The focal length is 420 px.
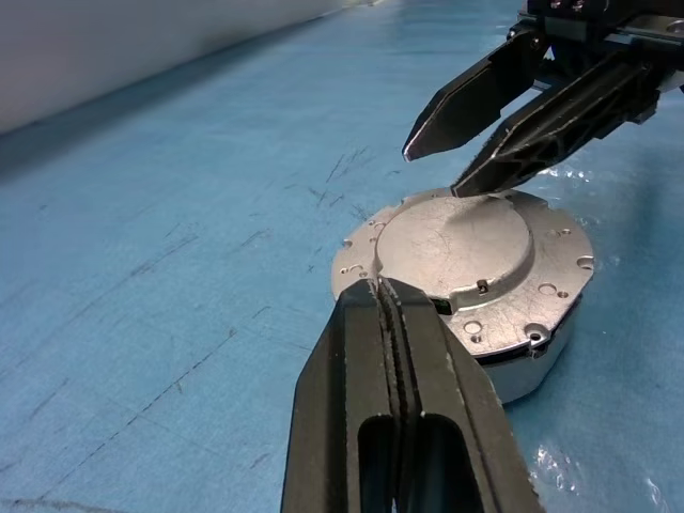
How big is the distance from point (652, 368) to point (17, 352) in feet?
0.93

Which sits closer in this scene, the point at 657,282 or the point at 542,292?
the point at 542,292

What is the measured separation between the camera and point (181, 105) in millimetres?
483

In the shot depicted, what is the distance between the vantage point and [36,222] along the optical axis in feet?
1.02

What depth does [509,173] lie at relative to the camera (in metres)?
0.15

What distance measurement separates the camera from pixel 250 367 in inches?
7.16

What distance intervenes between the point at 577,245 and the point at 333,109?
311 mm

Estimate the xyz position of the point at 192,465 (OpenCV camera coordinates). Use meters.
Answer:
(-0.054, 0.074, 0.150)

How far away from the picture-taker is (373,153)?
0.32 meters

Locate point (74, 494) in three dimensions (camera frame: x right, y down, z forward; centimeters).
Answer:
(-9.5, 8.3, 14.7)

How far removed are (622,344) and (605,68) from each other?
0.342ft

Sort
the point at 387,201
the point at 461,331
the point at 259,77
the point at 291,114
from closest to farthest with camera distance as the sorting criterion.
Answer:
the point at 461,331 < the point at 387,201 < the point at 291,114 < the point at 259,77

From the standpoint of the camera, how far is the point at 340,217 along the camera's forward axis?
0.26 metres

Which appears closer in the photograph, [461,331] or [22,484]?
[461,331]

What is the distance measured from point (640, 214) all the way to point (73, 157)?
1.532 feet

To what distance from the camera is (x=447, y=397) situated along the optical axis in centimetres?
6.4

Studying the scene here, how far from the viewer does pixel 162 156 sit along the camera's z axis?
37.6 centimetres

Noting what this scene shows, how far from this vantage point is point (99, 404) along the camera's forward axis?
0.18 m

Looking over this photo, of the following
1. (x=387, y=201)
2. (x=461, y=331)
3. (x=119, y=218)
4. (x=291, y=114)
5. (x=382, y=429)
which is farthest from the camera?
(x=291, y=114)

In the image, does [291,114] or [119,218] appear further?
[291,114]

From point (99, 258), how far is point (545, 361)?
25.5cm

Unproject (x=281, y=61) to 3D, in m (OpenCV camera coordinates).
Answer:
(-0.086, -0.276, 0.575)

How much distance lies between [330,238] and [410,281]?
4.37 inches
